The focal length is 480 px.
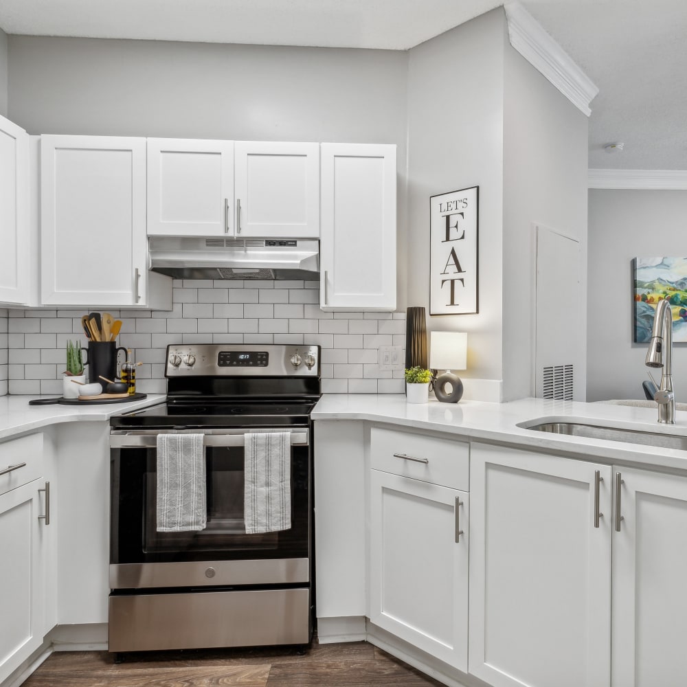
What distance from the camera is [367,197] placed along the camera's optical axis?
2.24 metres

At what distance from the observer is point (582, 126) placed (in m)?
2.92

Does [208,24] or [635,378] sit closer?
[208,24]

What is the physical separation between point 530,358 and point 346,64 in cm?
180

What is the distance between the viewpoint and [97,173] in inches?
85.0

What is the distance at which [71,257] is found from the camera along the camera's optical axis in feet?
7.09

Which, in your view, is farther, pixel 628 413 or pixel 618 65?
pixel 618 65

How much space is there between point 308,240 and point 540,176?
1.27 metres

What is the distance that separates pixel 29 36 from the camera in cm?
240

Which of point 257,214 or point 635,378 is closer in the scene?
point 257,214

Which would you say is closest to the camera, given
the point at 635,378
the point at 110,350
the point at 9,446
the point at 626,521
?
the point at 626,521

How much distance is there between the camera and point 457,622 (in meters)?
1.60

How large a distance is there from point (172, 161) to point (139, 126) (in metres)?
0.47

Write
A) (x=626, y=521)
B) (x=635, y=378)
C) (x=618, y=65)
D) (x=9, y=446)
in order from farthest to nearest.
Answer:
(x=635, y=378) → (x=618, y=65) → (x=9, y=446) → (x=626, y=521)

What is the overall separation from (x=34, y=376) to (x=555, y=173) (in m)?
2.94

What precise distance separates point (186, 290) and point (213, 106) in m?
0.96

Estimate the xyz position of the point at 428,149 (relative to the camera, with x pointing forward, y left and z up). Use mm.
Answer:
(2443, -436, 997)

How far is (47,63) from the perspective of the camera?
2410 millimetres

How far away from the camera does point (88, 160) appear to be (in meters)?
2.15

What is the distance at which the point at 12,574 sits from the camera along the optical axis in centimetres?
160

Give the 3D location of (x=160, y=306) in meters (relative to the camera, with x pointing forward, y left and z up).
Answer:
(2.32, 0.89, 0.18)

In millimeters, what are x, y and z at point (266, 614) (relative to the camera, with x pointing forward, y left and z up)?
(1825, 297, -1040)

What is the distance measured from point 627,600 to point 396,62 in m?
2.55
